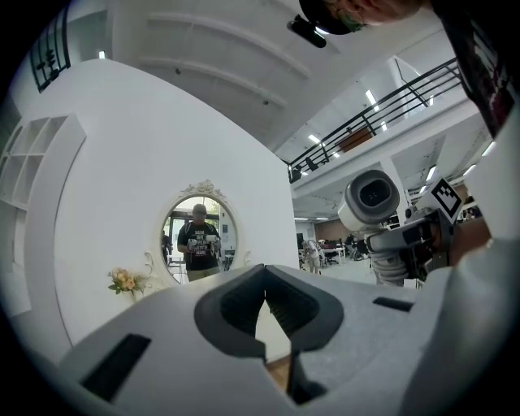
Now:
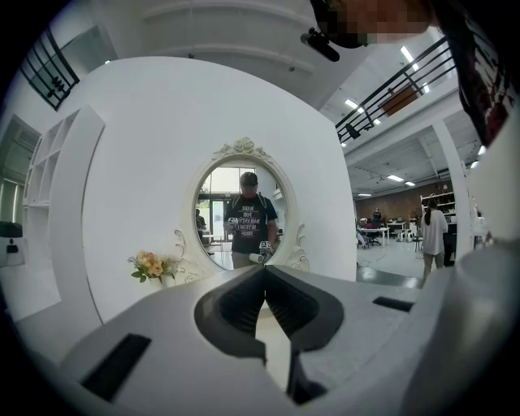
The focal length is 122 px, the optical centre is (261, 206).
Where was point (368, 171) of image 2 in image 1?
[323, 198]
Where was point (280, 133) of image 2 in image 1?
[237, 176]
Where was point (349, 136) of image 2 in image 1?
[308, 168]
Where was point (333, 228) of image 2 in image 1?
[276, 253]
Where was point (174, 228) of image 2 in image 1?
[144, 250]
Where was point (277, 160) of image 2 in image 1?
[231, 199]
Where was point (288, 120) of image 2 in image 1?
[245, 164]
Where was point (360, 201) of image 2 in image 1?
[318, 224]
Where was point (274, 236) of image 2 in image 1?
[222, 257]
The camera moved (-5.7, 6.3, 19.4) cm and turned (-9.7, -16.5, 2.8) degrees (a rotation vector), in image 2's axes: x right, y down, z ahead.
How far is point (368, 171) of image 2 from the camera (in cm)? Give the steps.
Match in image 1: (323, 198)
Lens distortion: too large to triangulate
Depth ≈ 308.7 cm
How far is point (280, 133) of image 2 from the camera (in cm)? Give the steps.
Match in image 1: (237, 176)
Lens distortion: too large to triangulate
Depth ≈ 67.4 cm
